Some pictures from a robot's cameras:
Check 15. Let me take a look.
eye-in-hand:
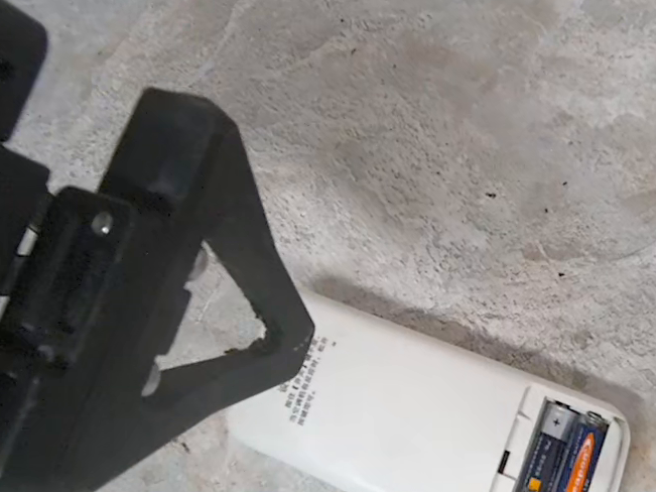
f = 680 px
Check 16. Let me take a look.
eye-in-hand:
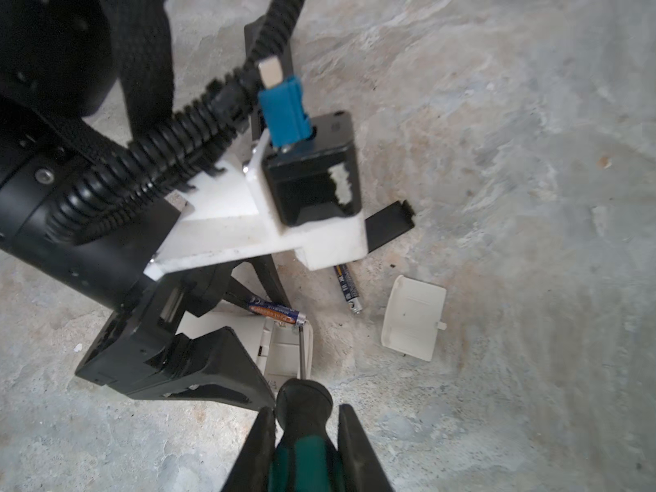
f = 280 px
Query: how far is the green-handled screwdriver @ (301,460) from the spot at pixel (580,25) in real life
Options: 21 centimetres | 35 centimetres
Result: 35 centimetres
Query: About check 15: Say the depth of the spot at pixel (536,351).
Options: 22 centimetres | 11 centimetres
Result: 22 centimetres
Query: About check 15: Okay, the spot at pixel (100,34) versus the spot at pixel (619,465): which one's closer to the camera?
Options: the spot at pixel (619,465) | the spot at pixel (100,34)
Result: the spot at pixel (619,465)
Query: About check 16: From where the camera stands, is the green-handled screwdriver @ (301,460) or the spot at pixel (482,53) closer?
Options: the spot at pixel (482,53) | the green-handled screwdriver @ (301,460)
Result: the green-handled screwdriver @ (301,460)
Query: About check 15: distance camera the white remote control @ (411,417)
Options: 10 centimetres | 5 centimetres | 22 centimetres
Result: 22 centimetres
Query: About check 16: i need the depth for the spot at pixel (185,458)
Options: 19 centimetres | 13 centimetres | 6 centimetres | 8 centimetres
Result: 19 centimetres
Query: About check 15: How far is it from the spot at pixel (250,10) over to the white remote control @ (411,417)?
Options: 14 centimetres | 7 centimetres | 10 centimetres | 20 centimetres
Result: 20 centimetres
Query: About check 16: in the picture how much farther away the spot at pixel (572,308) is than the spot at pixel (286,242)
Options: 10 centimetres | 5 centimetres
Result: 10 centimetres
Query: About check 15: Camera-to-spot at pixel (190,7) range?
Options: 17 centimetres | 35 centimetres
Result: 35 centimetres
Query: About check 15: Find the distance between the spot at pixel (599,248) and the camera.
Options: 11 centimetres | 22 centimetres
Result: 22 centimetres
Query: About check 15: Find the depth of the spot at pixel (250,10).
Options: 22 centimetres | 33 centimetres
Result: 33 centimetres
